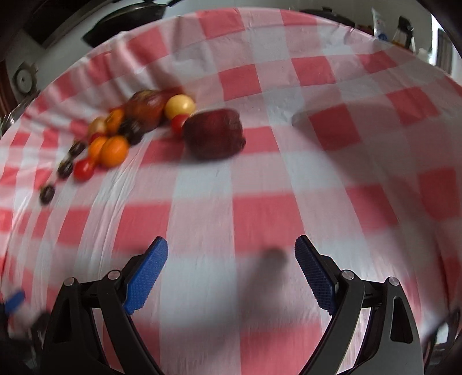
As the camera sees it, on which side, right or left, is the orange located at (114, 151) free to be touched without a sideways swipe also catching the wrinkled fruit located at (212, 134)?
left
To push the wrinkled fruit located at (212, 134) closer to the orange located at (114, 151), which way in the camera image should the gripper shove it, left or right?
left
